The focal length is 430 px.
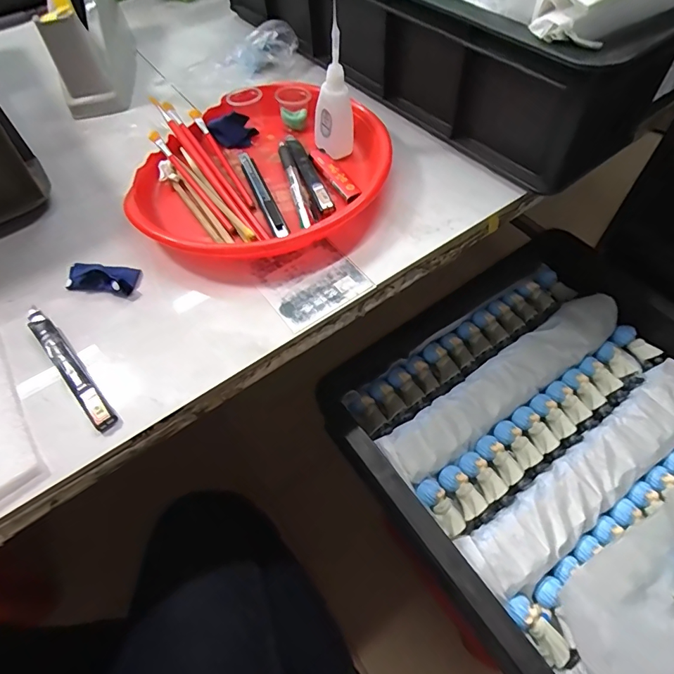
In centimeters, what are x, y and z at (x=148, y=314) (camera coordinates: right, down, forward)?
(-15.8, -1.9, 36.4)

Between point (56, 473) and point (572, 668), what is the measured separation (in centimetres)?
43.7

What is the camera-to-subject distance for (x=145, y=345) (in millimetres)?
348

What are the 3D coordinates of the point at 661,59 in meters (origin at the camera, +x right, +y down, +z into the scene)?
(0.254, -0.217, 0.339)

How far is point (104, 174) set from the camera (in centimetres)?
53.9

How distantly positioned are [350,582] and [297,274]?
76.6cm

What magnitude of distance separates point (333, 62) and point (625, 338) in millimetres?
470

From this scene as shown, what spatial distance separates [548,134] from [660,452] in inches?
13.42

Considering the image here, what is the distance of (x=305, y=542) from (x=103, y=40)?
91.9 cm

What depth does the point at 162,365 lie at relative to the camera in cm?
33.5

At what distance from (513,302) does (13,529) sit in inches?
22.04

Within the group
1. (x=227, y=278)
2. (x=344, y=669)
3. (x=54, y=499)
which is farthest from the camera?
(x=344, y=669)

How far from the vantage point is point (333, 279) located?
1.215ft

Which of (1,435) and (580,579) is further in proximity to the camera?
(580,579)

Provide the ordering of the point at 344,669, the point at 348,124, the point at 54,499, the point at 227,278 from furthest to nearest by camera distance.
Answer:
the point at 344,669 > the point at 348,124 > the point at 227,278 > the point at 54,499

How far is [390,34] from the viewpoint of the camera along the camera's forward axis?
0.44 metres

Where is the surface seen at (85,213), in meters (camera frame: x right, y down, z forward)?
(-0.258, -0.126, 0.444)

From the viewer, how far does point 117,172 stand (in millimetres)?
547

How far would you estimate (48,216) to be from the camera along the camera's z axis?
1.446ft

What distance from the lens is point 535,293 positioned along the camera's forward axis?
0.58 m

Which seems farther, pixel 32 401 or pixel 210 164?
pixel 210 164

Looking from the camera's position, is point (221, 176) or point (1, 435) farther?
point (221, 176)

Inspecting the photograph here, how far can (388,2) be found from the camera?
1.356 ft
